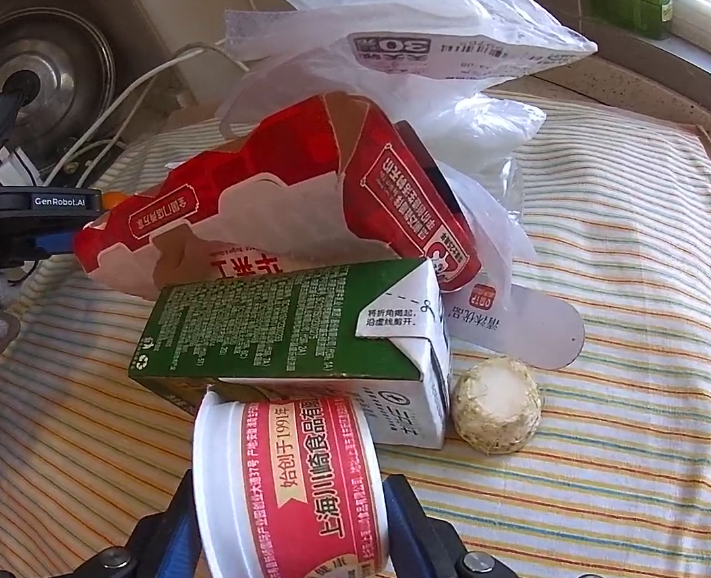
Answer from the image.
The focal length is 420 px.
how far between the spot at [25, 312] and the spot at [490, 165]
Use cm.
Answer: Around 37.6 cm.
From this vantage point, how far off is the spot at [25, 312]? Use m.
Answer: About 0.287 m from the camera.
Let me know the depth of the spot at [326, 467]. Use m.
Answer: 0.094 m from the camera.
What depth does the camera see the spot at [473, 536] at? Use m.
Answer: It's about 0.121 m away.
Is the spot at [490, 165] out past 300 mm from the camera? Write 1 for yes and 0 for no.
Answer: 0
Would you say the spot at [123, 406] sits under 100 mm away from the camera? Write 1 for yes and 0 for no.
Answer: 0
